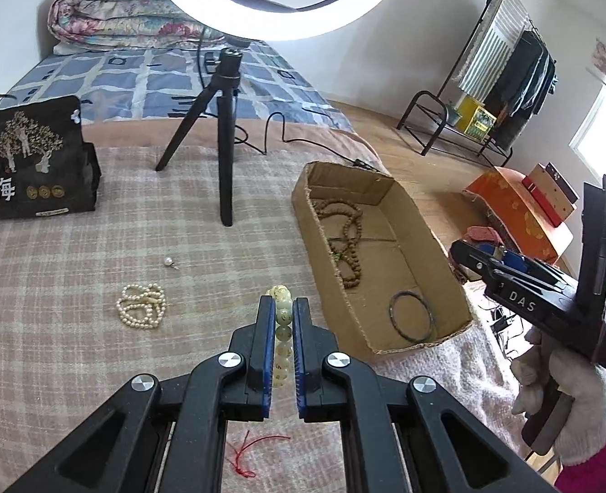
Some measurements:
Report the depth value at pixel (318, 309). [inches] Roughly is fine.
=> Approximately 12in.
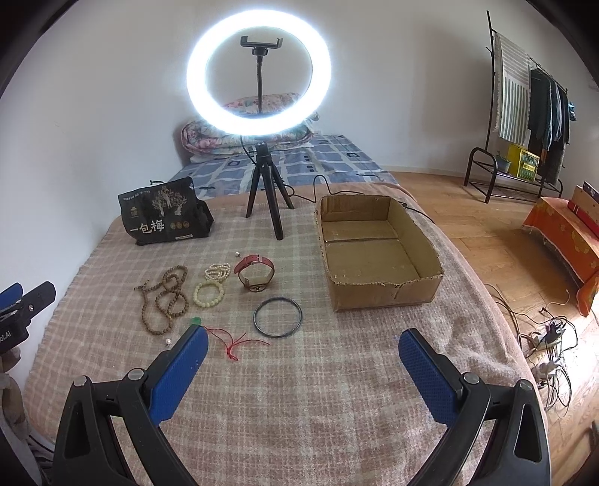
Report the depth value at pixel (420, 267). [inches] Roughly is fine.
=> Approximately 14in.
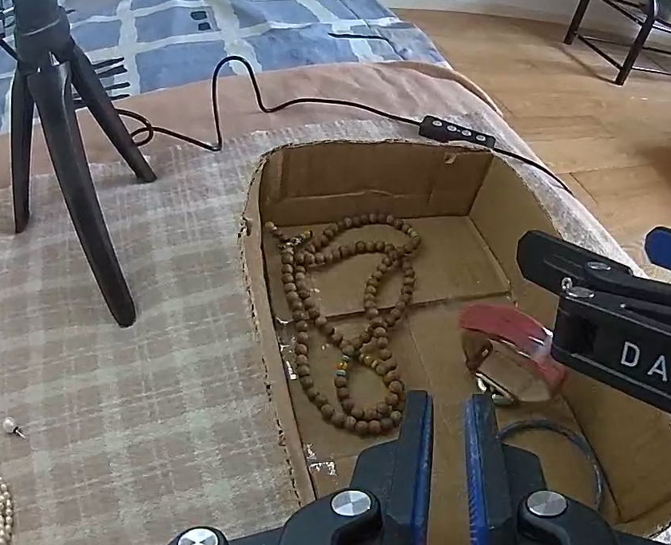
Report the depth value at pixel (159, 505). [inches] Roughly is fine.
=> Approximately 8in.
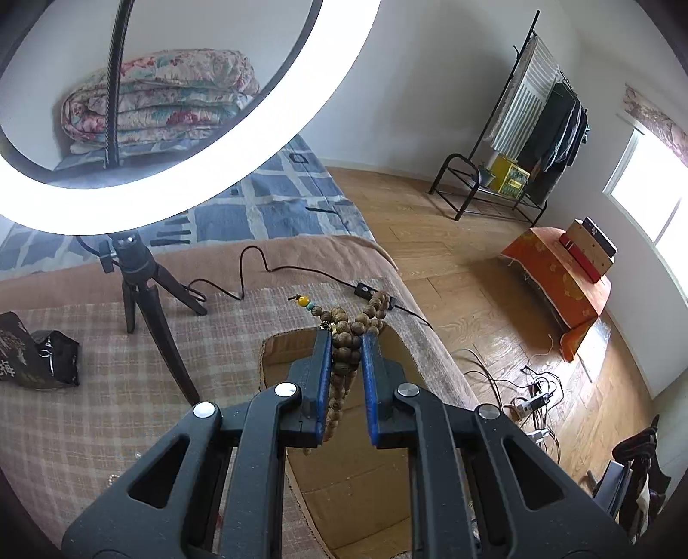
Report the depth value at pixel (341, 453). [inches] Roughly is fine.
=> Approximately 10in.
